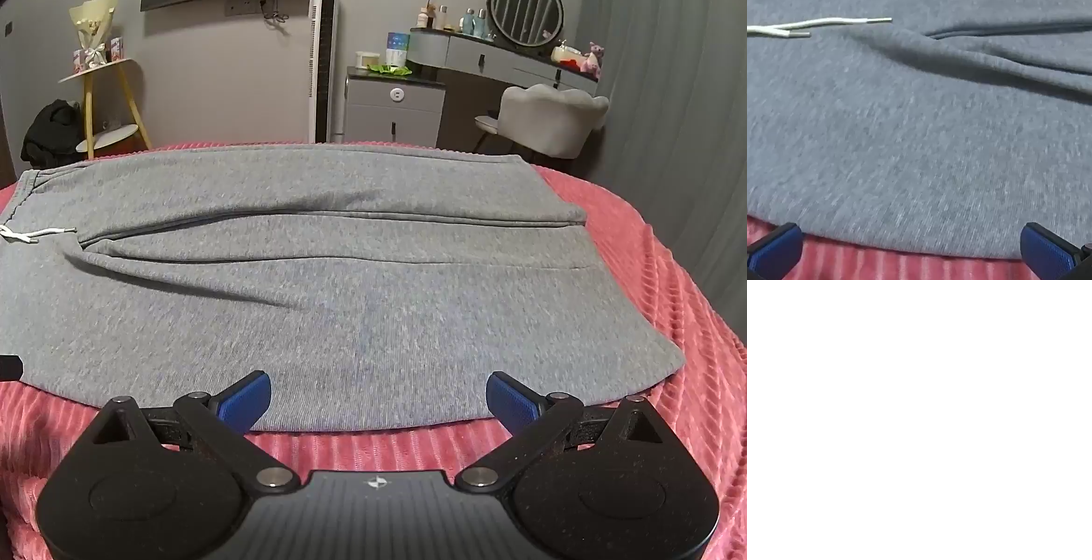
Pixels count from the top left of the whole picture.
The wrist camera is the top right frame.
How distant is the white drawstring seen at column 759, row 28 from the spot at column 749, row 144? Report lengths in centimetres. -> 14.6 cm.
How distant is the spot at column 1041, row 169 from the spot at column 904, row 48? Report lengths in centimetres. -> 15.1 cm.
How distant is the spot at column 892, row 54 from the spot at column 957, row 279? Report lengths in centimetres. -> 19.2 cm.
